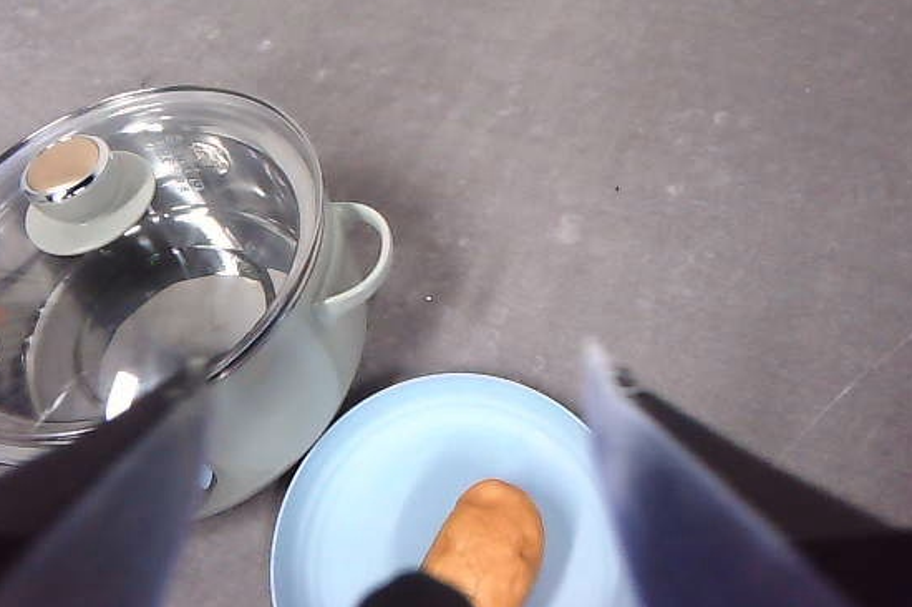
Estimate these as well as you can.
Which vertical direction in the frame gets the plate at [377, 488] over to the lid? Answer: up
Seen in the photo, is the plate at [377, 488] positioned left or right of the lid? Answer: right
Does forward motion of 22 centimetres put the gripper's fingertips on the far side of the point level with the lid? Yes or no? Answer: no
